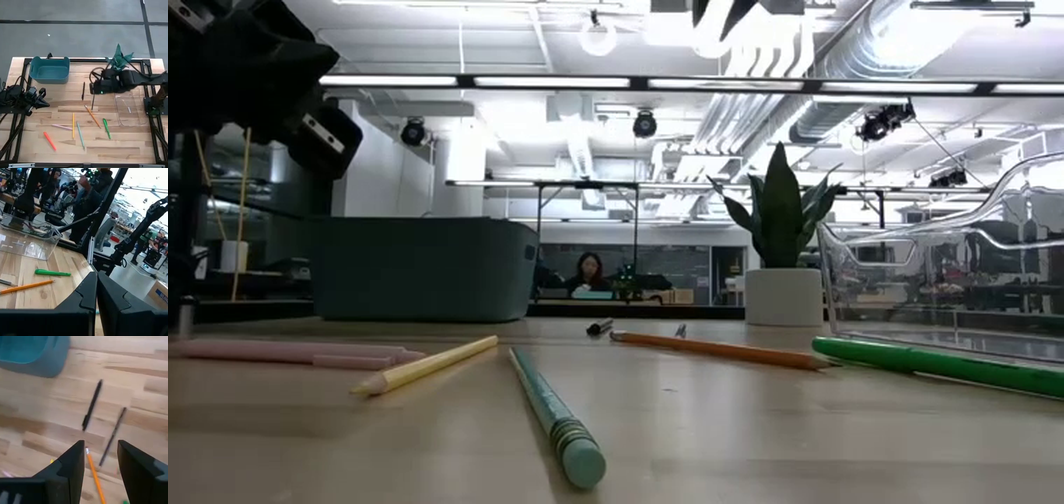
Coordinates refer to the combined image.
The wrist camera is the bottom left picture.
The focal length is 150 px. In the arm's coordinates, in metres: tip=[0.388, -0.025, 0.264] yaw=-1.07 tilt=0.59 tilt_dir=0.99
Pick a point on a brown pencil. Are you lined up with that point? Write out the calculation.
Brown pencil: pixel (112, 436)
Where the gripper would land: (126, 444)
Error right in the image ≈ -0.034 m
Error up in the image ≈ 0.020 m
Image right, in the arm's axes = (cos(yaw), sin(yaw)) = (cos(-1.07), sin(-1.07)) = (0.480, -0.877)
Image up, in the arm's axes = (-sin(yaw), cos(yaw)) = (0.877, 0.480)
Move = error right × image right + error up × image up = -0.034 × (0.480, -0.877) + 0.020 × (0.877, 0.480) = (0.001, 0.039) m
Target = tip + move = (0.388, -0.025) + (0.001, 0.039) = (0.389, 0.014) m
Length of the move = √(0.001² + 0.039²) = 0.039 m
Lined up (within 0.02 m)? 0.039 ≥ 0.02, so no
